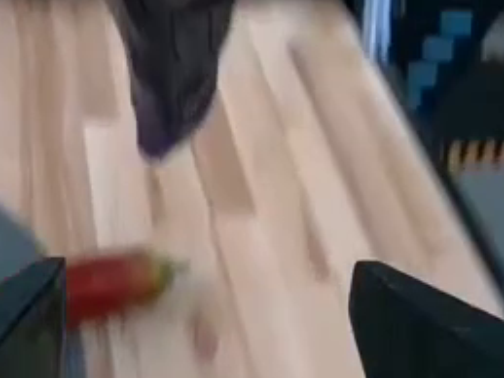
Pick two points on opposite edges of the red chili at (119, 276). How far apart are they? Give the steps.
Physical size ≈ 3.8 cm
Opposite edges: (115, 252), (125, 309)
Size in pixels = √((125 - 115)² + (309 - 252)²) = 58 px
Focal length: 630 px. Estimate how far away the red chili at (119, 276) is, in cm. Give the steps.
Depth = focal length · physical size / size in pixels = 630 · 3.8 / 58 = 41.3 cm
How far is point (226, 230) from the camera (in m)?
0.49
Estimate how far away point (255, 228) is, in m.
0.49
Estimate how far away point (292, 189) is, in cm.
52.4
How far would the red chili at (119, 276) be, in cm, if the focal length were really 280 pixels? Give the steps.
Depth = focal length · physical size / size in pixels = 280 · 3.8 / 58 = 18.3 cm
